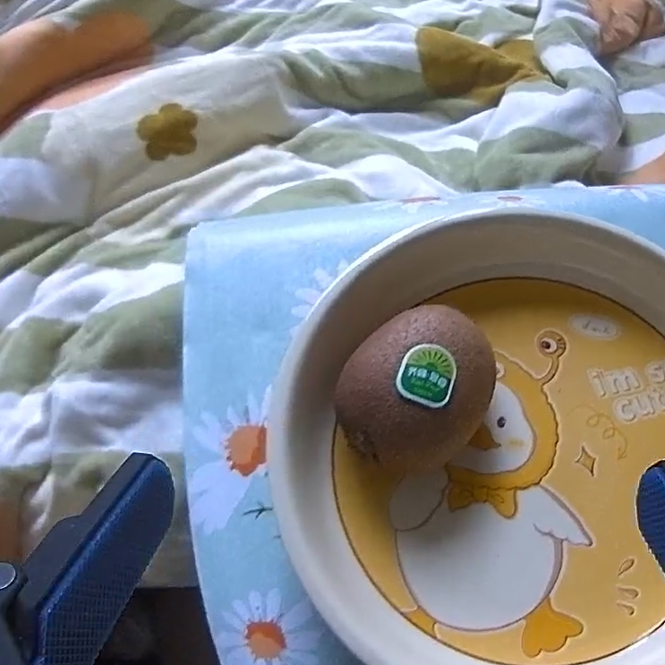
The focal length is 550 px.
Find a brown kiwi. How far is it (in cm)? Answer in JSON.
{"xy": [389, 427], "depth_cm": 16.8}
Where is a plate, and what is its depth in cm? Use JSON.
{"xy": [498, 584], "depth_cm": 17.0}
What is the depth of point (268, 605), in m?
0.166
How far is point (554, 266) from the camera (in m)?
0.237
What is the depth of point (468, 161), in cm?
54.6
